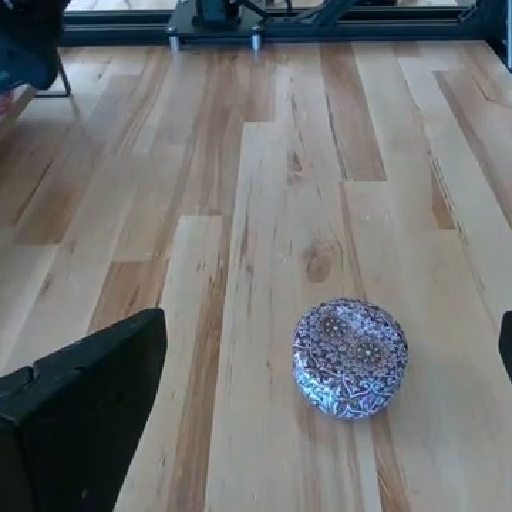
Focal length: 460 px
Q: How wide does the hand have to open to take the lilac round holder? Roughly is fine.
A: 6 cm
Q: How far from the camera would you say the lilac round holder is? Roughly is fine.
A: 24 cm
